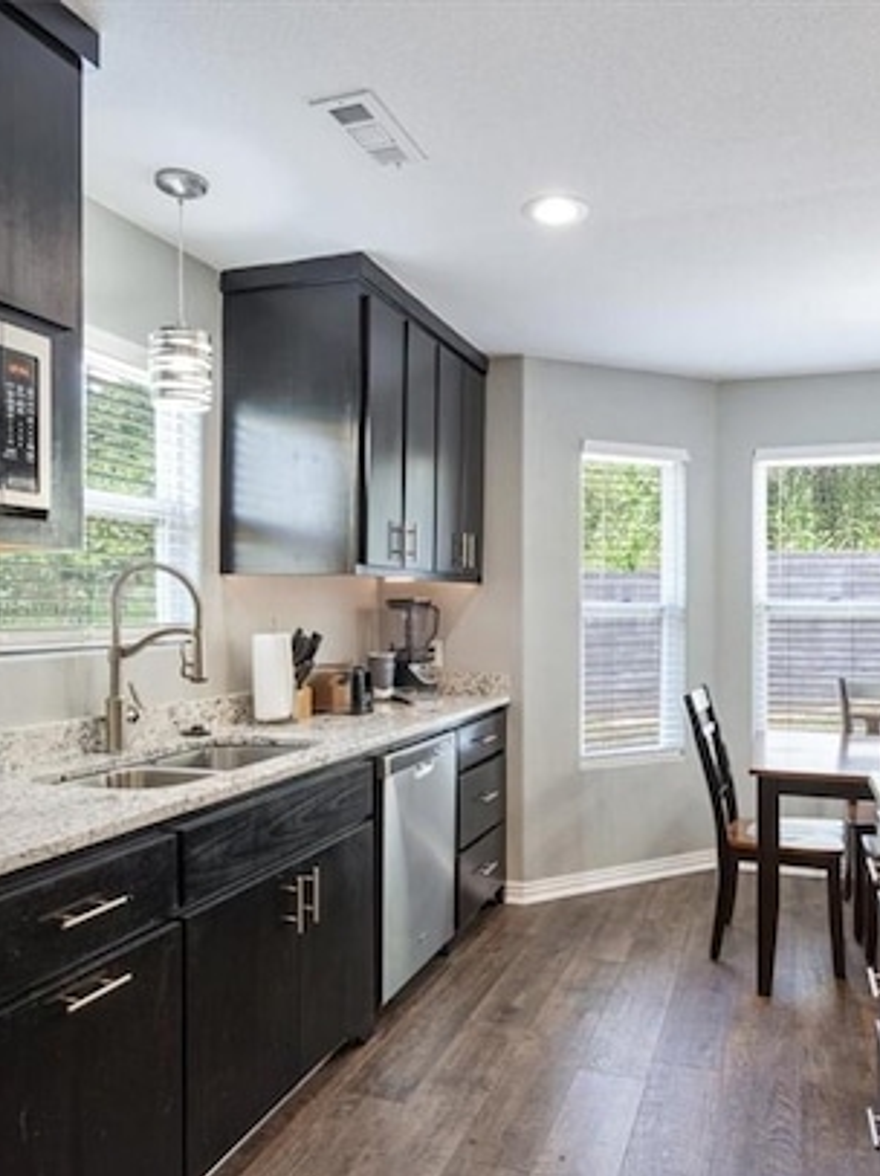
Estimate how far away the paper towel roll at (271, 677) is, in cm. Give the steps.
Edges: (273, 632), (273, 722)
True size: about 30.9 cm
Apparent size = 722 - 632 = 90 px
Focal length: about 880 px
Distance from the camera = focal length * true size / apparent size = 880 * 30.9 / 90 = 302.1 cm
